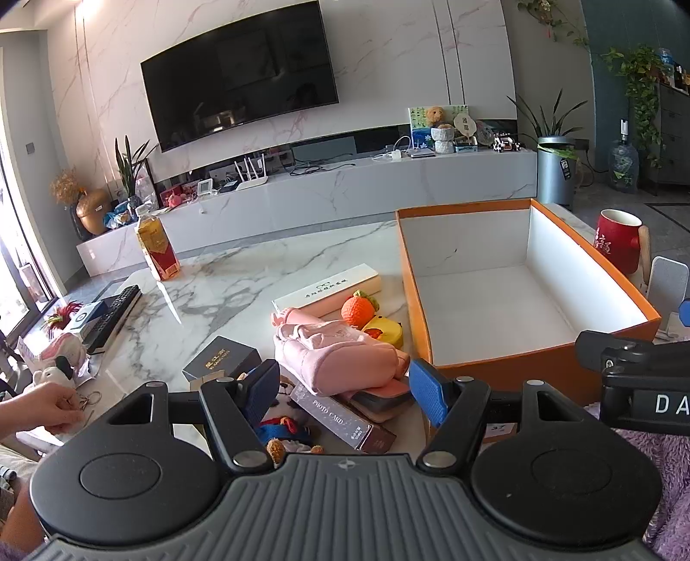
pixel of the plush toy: column 285, row 427
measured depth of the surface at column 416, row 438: 27.4 centimeters
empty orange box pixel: column 500, row 376
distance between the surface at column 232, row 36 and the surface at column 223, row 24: 12.8 centimeters
